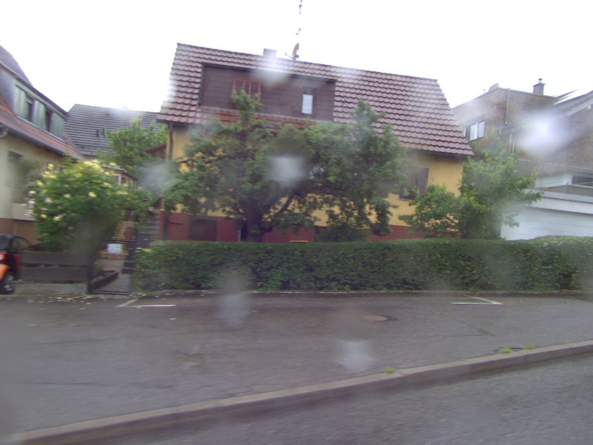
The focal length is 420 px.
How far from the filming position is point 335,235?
11.5 metres

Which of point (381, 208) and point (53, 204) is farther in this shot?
point (381, 208)

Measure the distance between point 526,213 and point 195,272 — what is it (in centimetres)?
1305

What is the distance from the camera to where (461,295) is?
9824 mm

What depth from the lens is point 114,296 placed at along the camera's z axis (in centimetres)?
955

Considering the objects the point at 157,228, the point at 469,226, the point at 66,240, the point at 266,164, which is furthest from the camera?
the point at 157,228

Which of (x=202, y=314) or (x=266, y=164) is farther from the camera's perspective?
(x=202, y=314)

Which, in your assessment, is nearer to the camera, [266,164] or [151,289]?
[266,164]

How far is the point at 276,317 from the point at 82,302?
442 centimetres

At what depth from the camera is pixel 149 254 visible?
10056mm

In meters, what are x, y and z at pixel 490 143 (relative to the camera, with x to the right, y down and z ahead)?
(7.06, -2.76, 15.98)

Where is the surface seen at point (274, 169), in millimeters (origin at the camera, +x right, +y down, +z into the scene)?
(-471, -1082, 9037)

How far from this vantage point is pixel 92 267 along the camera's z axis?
12.2 meters

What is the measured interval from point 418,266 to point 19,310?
889 cm

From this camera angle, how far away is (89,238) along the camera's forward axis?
32.8ft

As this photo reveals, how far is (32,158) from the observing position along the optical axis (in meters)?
14.1

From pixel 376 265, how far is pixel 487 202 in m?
3.28

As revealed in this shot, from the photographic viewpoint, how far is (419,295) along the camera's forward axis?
9811 mm

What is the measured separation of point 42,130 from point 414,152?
14819mm

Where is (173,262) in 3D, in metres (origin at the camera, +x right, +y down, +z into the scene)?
(-3.03, 0.94, 10.23)

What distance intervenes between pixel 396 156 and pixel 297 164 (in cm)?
216

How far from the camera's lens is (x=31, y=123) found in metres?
16.5

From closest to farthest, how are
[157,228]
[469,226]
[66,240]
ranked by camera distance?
1. [66,240]
2. [469,226]
3. [157,228]
